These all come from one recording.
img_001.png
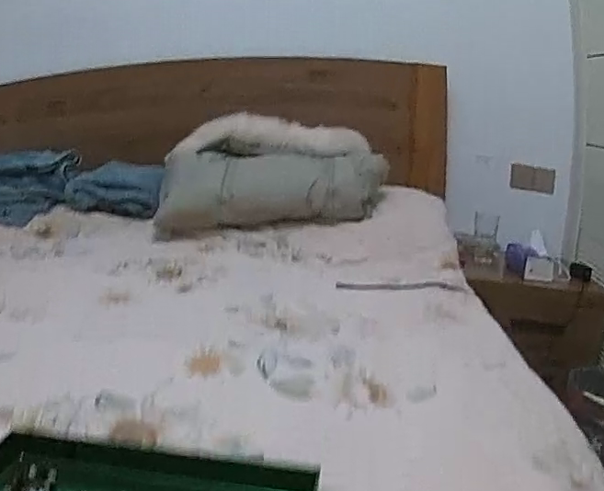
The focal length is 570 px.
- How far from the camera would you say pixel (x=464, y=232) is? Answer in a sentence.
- From where the picture was taken, pixel (x=464, y=232) is about 1.81 m away.
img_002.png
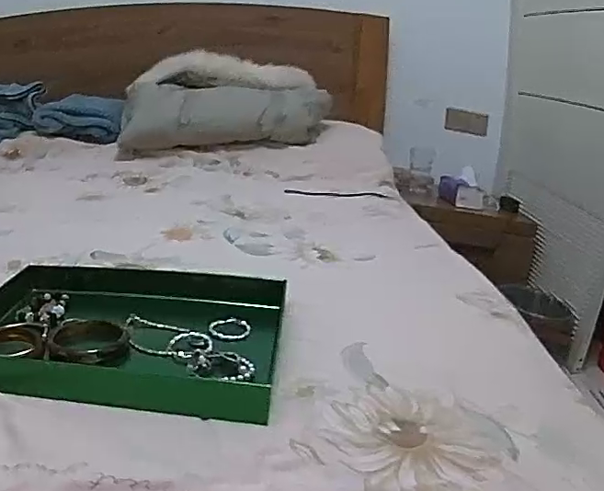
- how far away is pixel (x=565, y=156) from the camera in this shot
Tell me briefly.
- Pixel (x=565, y=156) appears at a camera distance of 1.60 m.
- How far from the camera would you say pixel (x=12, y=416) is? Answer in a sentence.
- Seen from the camera, pixel (x=12, y=416) lies at a depth of 0.36 m.
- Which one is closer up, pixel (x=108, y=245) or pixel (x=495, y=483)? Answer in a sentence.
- Comparing pixel (x=108, y=245) with pixel (x=495, y=483), the nearer to the camera is pixel (x=495, y=483).
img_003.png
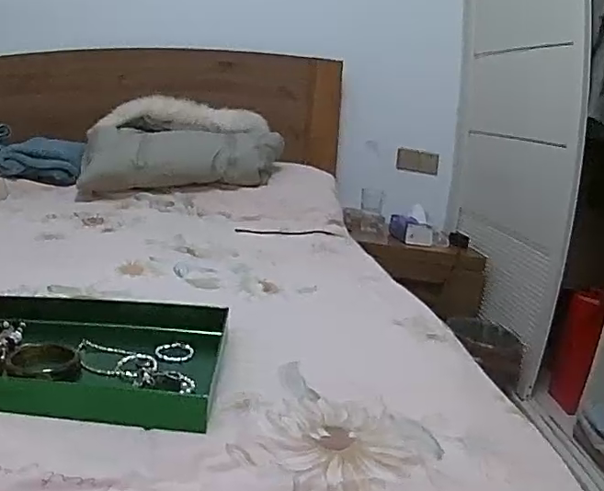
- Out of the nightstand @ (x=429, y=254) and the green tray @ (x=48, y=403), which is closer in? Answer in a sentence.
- Of the nightstand @ (x=429, y=254) and the green tray @ (x=48, y=403), the one in front from the camera's view is the green tray.
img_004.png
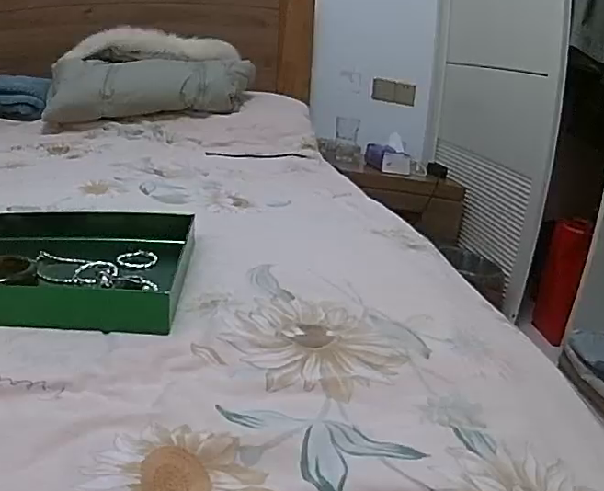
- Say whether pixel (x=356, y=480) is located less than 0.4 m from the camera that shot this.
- Yes.
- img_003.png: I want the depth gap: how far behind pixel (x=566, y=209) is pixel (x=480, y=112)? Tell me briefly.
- Relative to pixel (x=566, y=209), pixel (x=480, y=112) is further back by 0.53 m.
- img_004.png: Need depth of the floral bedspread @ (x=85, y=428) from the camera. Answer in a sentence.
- In camera coordinates, the floral bedspread @ (x=85, y=428) has a depth of 0.28 m.
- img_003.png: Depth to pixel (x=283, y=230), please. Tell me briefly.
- In camera coordinates, pixel (x=283, y=230) has a depth of 1.31 m.
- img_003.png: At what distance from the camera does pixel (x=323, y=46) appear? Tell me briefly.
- Pixel (x=323, y=46) lies at roughly 1.97 m from the camera.
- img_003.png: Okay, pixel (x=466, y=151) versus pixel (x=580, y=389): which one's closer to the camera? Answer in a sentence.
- The nearer to the camera, of pixel (x=466, y=151) and pixel (x=580, y=389), is pixel (x=580, y=389).
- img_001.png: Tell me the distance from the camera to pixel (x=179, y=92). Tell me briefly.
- The z-distance from the camera to pixel (x=179, y=92) is 1.73 m.
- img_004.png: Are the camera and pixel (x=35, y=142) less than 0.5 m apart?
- No.
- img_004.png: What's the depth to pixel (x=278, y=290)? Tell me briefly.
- The camera is separated from pixel (x=278, y=290) by 0.49 m.
